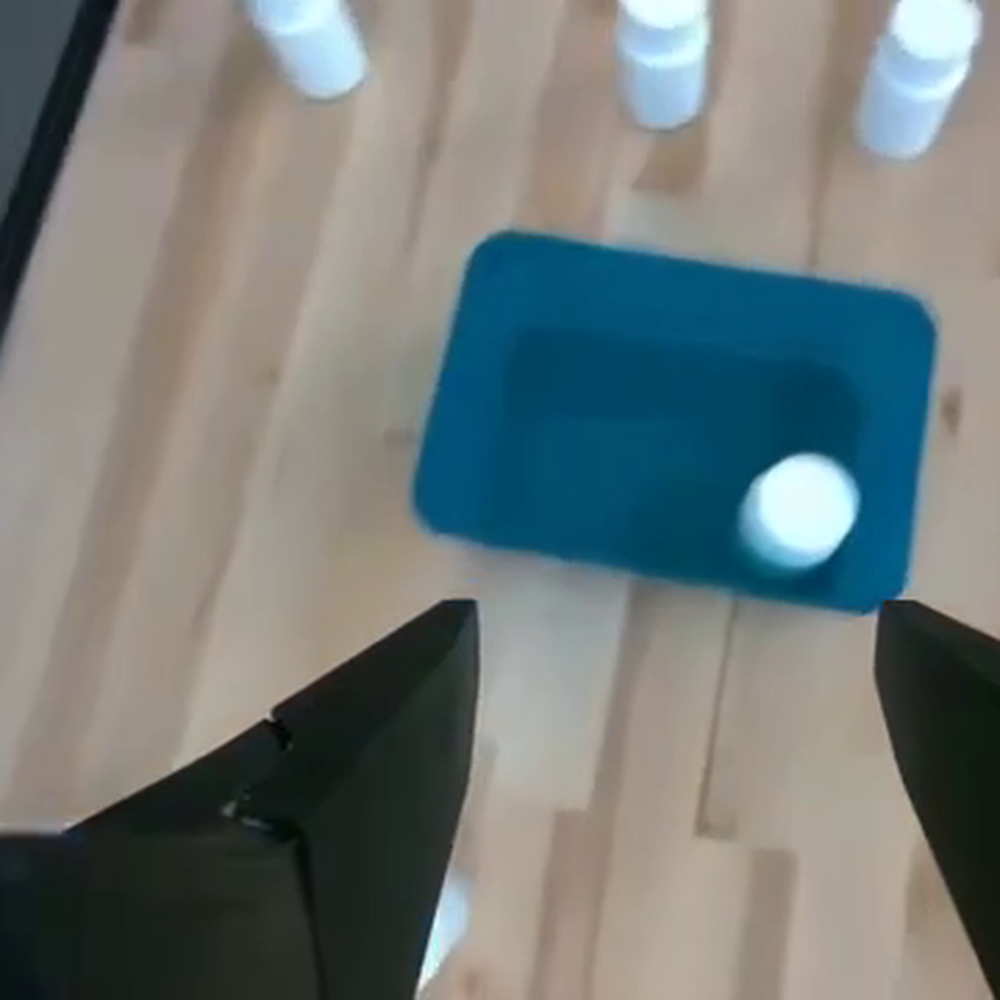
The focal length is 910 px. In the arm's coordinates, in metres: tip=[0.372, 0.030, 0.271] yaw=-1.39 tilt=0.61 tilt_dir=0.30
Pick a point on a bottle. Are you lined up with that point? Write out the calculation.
Bottle: pixel (915, 79)
Where the gripper would land if it went straight down: (695, 702)
Error right in the image: about 0.098 m
Error up in the image: about 0.256 m
Image right, in the arm's axes = (cos(yaw), sin(yaw)) = (cos(-1.39), sin(-1.39)) = (0.180, -0.984)
Image up, in the arm's axes = (-sin(yaw), cos(yaw)) = (0.984, 0.180)
Move = error right * image right + error up * image up = 0.098 * (0.180, -0.984) + 0.256 * (0.984, 0.180) = (0.270, -0.050) m
Goal = tip + move = (0.372, 0.030) + (0.270, -0.050) = (0.642, -0.020) m
Distance to move = sqrt(0.270^2 + (-0.050)^2) = 0.275 m
Lined up (within 0.02 m)? 0.275 >= 0.02, so no
